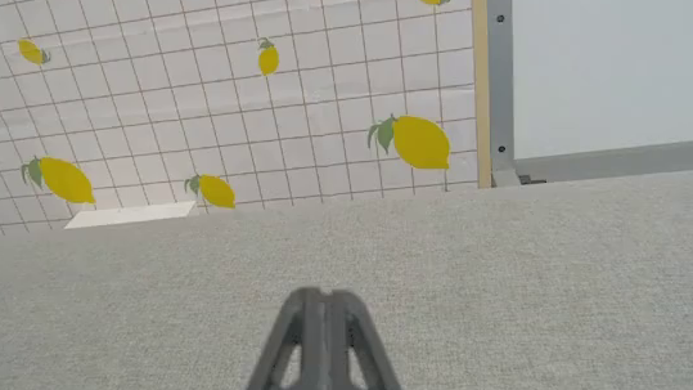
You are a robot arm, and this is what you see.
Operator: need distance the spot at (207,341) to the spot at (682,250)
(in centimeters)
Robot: 25.9 cm
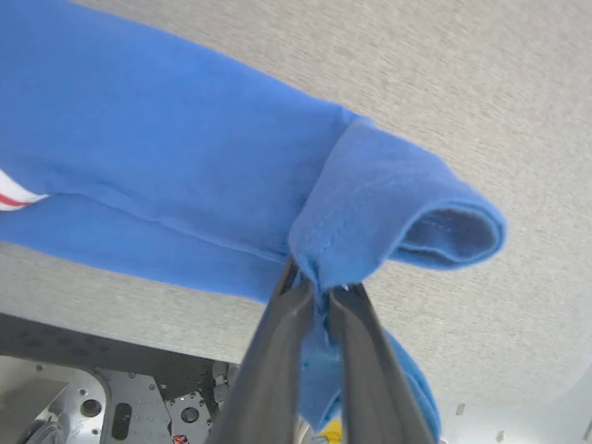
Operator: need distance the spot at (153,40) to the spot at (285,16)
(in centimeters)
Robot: 7.4 cm
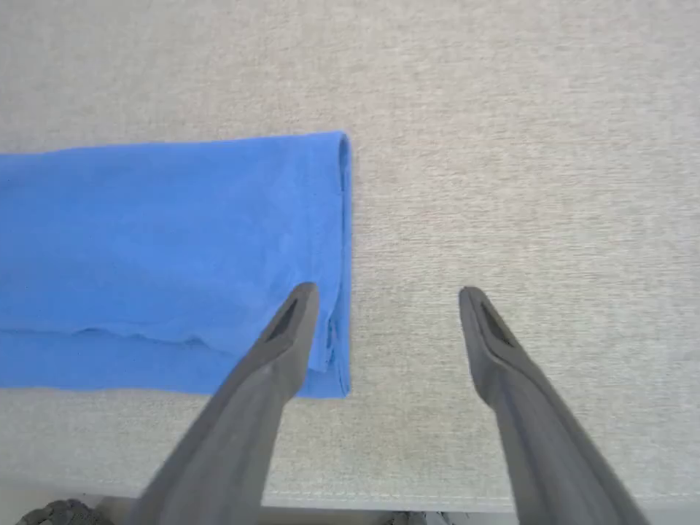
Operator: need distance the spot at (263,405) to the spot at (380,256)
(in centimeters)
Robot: 11.5 cm
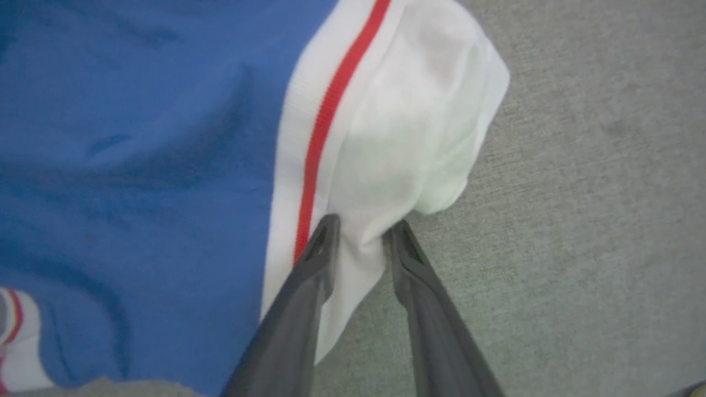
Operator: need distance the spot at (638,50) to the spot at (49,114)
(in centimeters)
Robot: 23.0 cm
